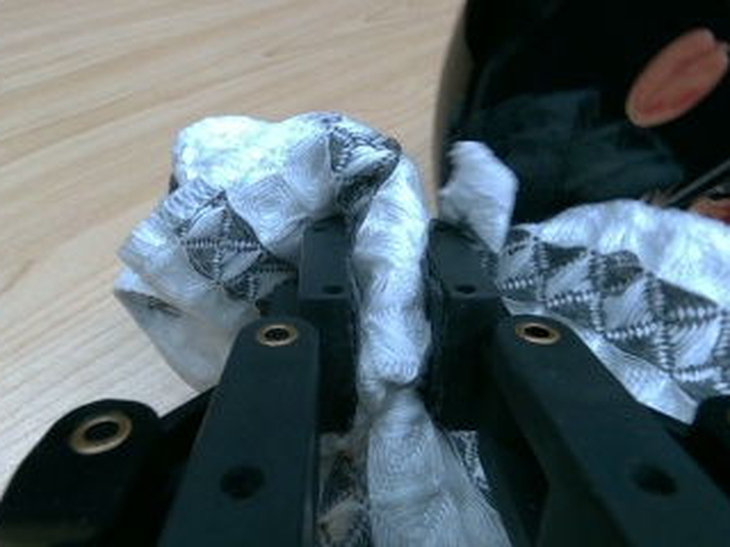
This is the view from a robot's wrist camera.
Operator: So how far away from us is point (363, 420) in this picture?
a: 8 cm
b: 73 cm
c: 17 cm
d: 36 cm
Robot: a
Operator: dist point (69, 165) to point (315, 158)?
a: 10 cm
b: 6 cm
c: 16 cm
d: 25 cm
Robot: c
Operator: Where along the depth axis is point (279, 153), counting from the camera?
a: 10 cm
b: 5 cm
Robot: a
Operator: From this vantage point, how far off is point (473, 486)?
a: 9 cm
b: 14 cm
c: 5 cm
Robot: a
